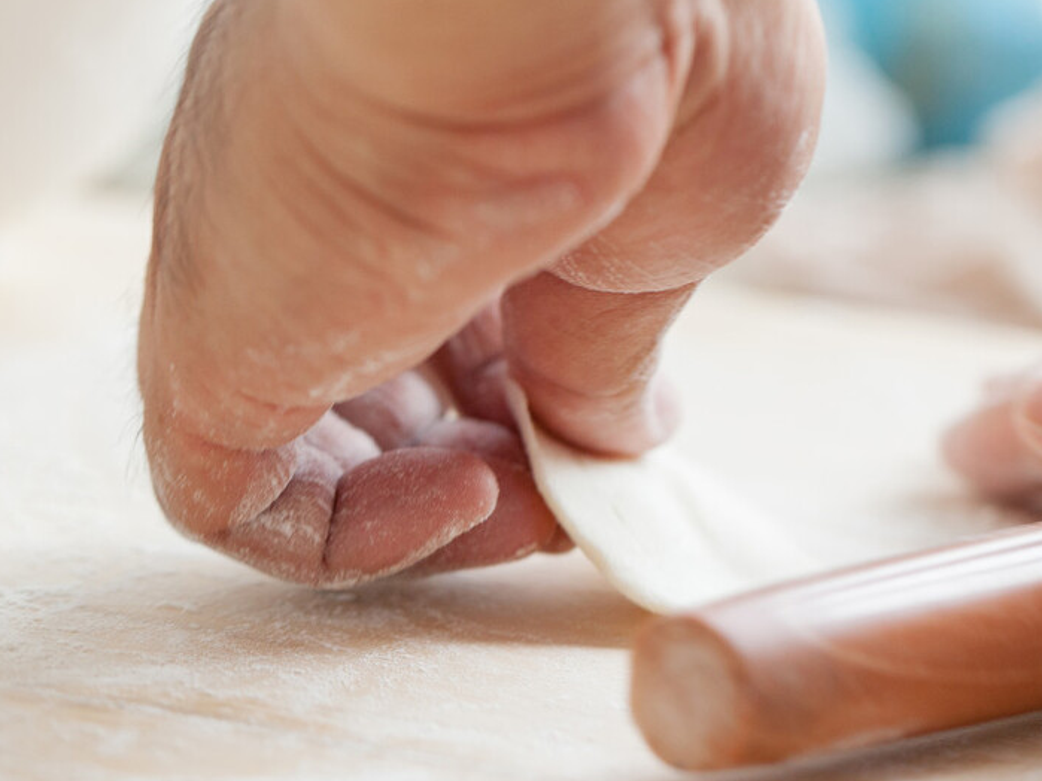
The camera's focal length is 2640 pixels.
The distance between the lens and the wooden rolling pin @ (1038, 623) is 42 cm.
